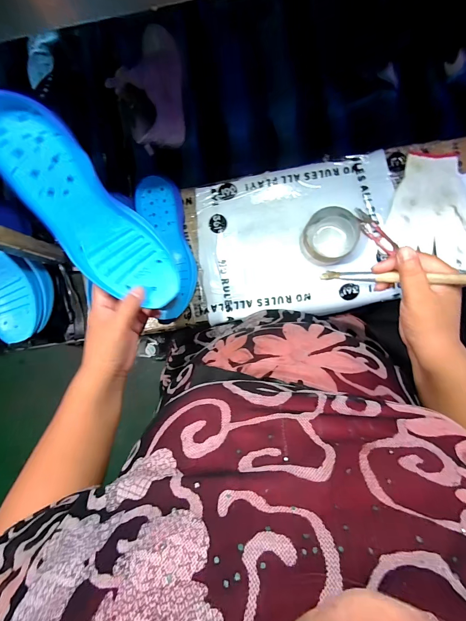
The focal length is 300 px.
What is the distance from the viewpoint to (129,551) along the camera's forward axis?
15.8 cm

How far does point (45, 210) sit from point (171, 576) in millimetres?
320

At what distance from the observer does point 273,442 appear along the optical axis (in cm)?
21.6

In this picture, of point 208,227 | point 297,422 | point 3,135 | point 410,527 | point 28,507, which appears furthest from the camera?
point 208,227

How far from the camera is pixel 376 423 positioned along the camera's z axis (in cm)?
23.4

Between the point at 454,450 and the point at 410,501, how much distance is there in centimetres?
7.0

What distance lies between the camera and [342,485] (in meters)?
0.191

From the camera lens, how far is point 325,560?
0.503 feet

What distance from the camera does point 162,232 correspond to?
516 millimetres

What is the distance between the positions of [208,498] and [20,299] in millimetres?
483

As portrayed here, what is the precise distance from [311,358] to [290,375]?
0.126 ft

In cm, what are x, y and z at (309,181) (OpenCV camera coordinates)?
(13.2, -22.2, 51.6)

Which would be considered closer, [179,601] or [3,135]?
[179,601]

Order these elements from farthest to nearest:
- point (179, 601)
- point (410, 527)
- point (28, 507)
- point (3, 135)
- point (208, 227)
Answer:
point (208, 227)
point (28, 507)
point (3, 135)
point (410, 527)
point (179, 601)

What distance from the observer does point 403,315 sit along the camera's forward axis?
0.319 meters

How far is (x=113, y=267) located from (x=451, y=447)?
36.4 centimetres

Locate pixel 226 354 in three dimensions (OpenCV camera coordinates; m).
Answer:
(-0.008, 0.056, 0.381)

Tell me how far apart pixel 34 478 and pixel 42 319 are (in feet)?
0.828

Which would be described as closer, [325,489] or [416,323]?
[325,489]

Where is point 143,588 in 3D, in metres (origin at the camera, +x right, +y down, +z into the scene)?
(-0.042, 0.132, 0.142)

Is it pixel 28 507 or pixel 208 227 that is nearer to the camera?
pixel 28 507

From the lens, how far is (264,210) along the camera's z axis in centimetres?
52.0

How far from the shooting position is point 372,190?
19.98 inches
